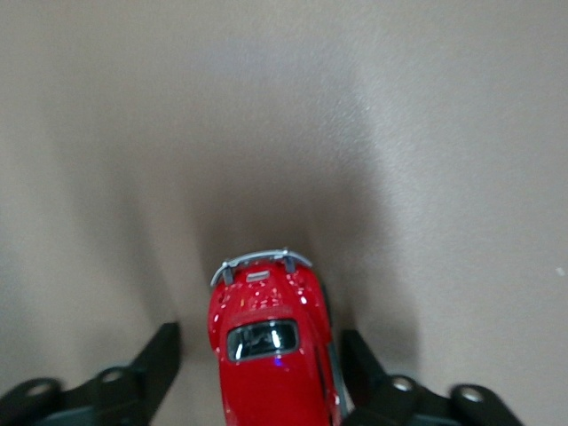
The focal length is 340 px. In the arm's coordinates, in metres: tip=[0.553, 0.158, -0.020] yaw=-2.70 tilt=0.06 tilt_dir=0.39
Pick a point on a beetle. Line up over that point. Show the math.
Beetle: at (271, 355)
Going straight down, the gripper lands at: (263, 339)
Gap right in the picture ~ 0.008 m
Gap up in the picture ~ 0.023 m (measured parallel to the ground, though from here the point appears below the landing spot)
Picture right, in the arm's axes = (cos(yaw), sin(yaw)) = (cos(-2.70), sin(-2.70)) = (-0.904, -0.427)
Picture up, in the arm's axes = (-sin(yaw), cos(yaw)) = (0.427, -0.904)
Move = gap right * picture right + gap up * picture up = 0.008 * (-0.904, -0.427) + 0.023 * (0.427, -0.904) = (0.003, -0.024) m
New position = tip + move = (0.553, 0.158) + (0.003, -0.024) = (0.556, 0.134) m
Length of the move = sqrt(0.003**2 + (-0.024)**2) = 0.024 m
Lined up to begin with (within 0.02 m)? 0.024 >= 0.02, so no
